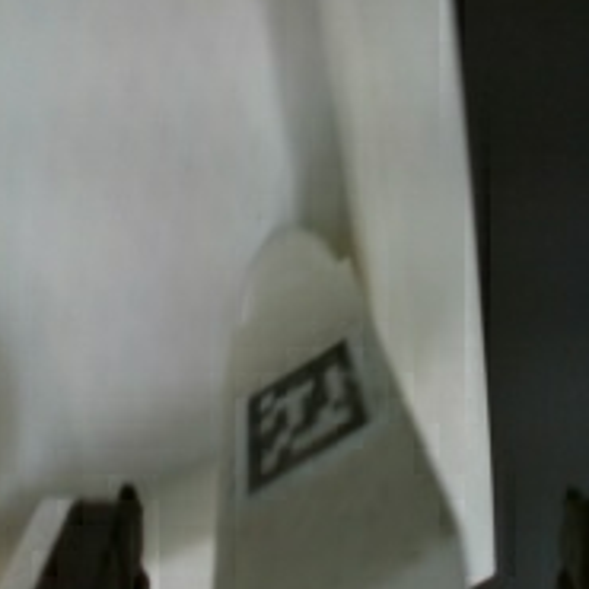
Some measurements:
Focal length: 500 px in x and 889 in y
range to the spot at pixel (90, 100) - 13.5 centimeters
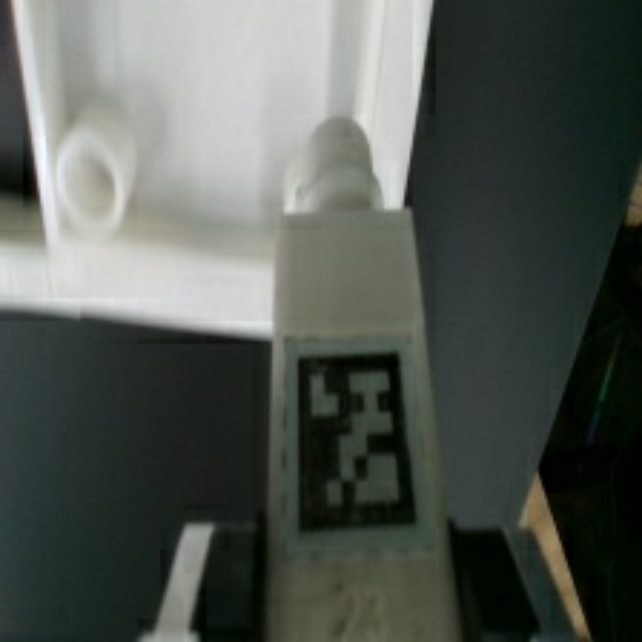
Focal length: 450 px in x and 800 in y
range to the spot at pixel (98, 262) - 24.4 centimeters
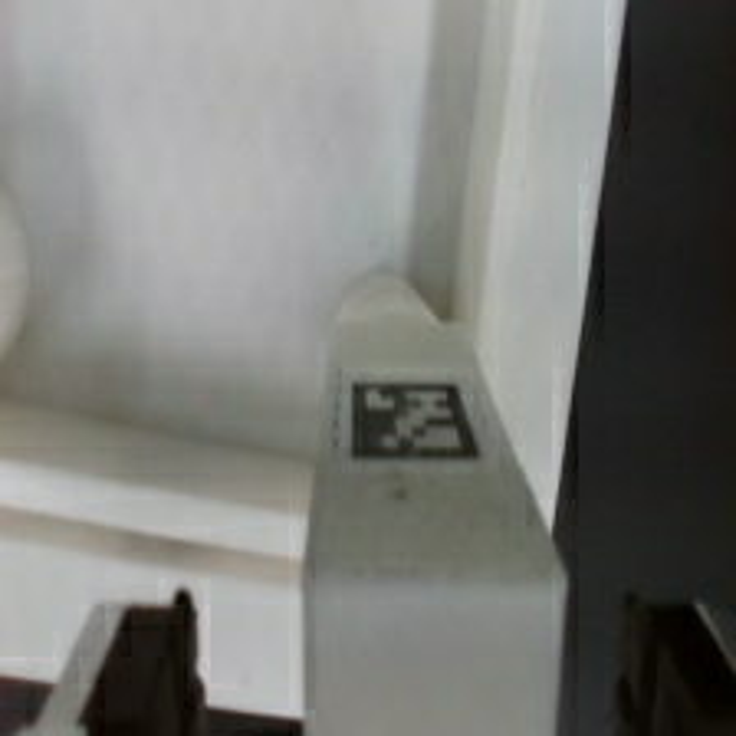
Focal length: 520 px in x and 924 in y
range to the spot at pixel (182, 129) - 14.0 centimeters
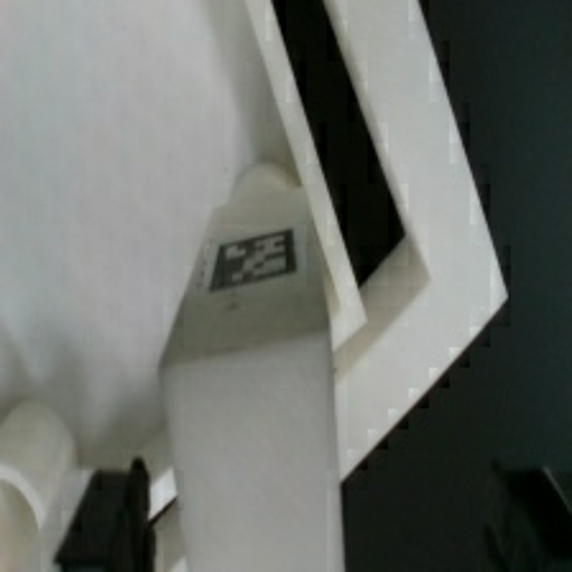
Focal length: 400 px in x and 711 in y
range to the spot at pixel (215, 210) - 15.3 centimeters
